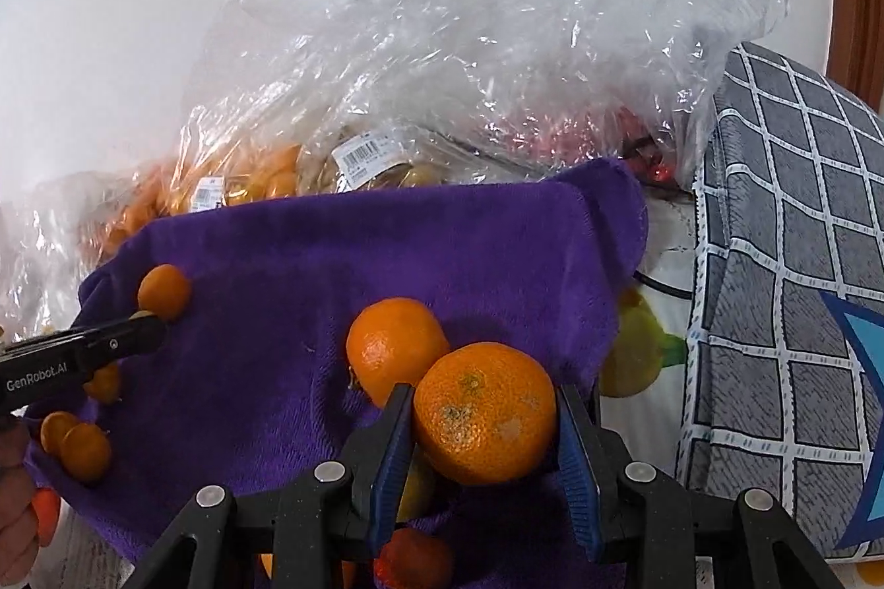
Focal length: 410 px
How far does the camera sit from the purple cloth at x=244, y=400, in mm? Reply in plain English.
Measured from the camera, the purple cloth at x=244, y=400 is 163 mm away.
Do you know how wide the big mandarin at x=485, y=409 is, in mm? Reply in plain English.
The width across the big mandarin at x=485, y=409 works out to 38 mm.
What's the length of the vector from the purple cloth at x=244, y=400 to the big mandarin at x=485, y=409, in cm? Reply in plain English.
Straight-line distance, the purple cloth at x=244, y=400 to the big mandarin at x=485, y=409: 13.4 cm.
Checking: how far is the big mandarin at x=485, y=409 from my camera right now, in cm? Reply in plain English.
The distance between the lens and the big mandarin at x=485, y=409 is 9.8 cm.
